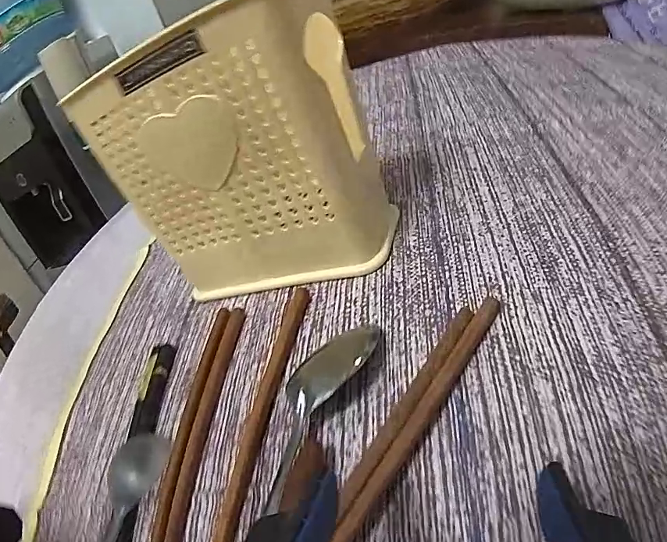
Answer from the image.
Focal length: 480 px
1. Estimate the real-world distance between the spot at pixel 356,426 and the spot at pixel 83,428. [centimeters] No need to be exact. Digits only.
19
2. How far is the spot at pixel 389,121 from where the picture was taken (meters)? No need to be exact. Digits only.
0.42
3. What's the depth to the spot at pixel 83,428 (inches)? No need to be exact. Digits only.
10
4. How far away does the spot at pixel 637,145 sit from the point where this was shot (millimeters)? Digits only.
256
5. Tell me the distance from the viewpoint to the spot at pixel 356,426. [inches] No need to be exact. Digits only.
7
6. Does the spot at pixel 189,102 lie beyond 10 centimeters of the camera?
yes
